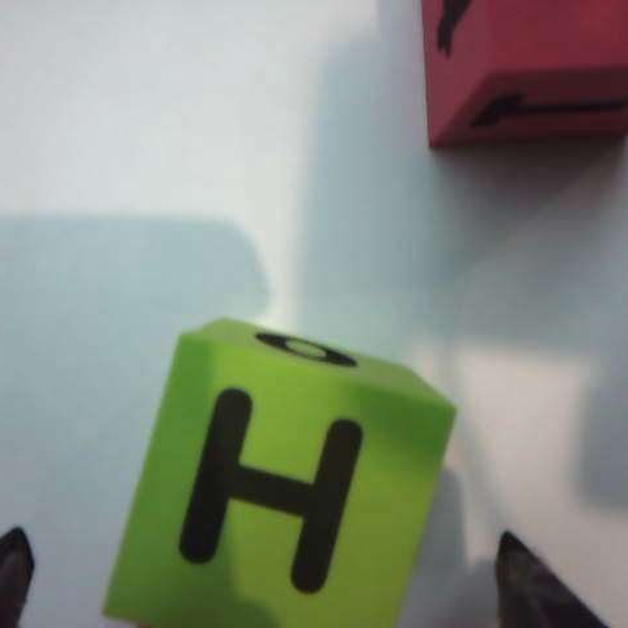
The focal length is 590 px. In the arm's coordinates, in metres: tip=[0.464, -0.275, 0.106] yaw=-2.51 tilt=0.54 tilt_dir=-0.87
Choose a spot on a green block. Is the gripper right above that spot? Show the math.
Green block: at (291, 471)
Spot straight below the gripper: (266, 536)
Gap right in the image ≈ 0.005 m
Gap up in the image ≈ 0.011 m
Image right, in the arm's axes = (cos(yaw), sin(yaw)) = (cos(-2.51), sin(-2.51)) = (-0.807, -0.590)
Image up, in the arm's axes = (-sin(yaw), cos(yaw)) = (0.590, -0.807)
Move = gap right * image right + gap up * image up = 0.005 * (-0.807, -0.590) + 0.011 * (0.590, -0.807) = (0.002, -0.012) m
Goal = tip + move = (0.464, -0.275) + (0.002, -0.012) = (0.466, -0.287) m
Length of the move = sqrt(0.002^2 + (-0.012)^2) = 0.012 m
Lined up (within 0.02 m)? 0.012 < 0.02, so yes
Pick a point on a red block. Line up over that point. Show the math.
Red block: at (518, 68)
Spot straight below the gripper: (266, 536)
Gap right in the image ≈ 0.041 m
Gap up in the image ≈ 0.080 m
Image right, in the arm's axes = (cos(yaw), sin(yaw)) = (cos(-2.51), sin(-2.51)) = (-0.807, -0.590)
Image up, in the arm's axes = (-sin(yaw), cos(yaw)) = (0.590, -0.807)
Move = gap right * image right + gap up * image up = 0.041 * (-0.807, -0.590) + 0.080 * (0.590, -0.807) = (0.014, -0.089) m
Goal = tip + move = (0.464, -0.275) + (0.014, -0.089) = (0.478, -0.364) m
Length of the move = sqrt(0.014^2 + (-0.089)^2) = 0.090 m
Lined up already (within 0.02 m)? 0.090 >= 0.02, so no
